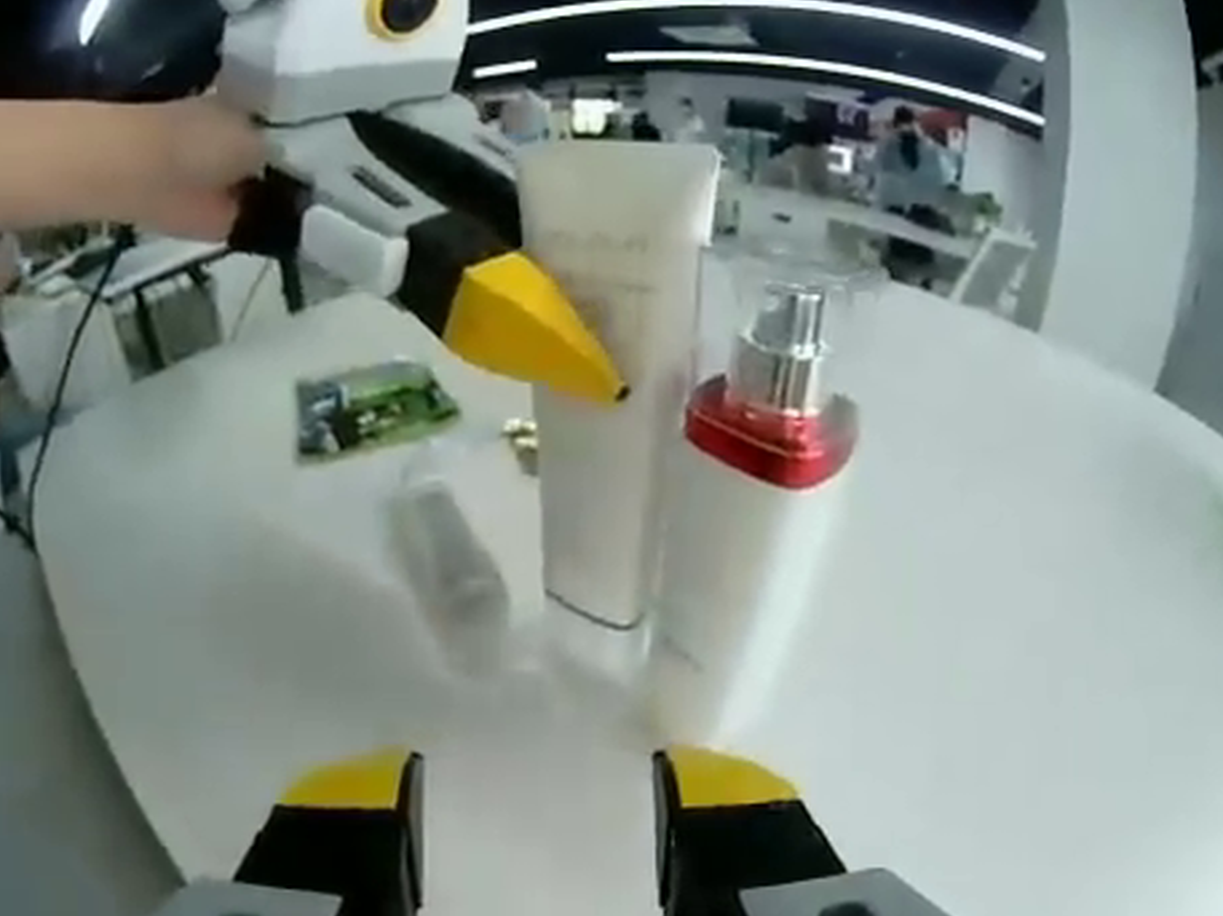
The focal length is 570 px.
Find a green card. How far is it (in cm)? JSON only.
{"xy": [373, 411], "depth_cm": 41.4}
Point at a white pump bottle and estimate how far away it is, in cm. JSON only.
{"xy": [750, 531], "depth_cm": 12.4}
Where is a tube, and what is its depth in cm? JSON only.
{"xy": [603, 494], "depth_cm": 17.1}
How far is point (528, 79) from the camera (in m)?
4.50
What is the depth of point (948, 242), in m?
1.80
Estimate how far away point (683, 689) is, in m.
0.17
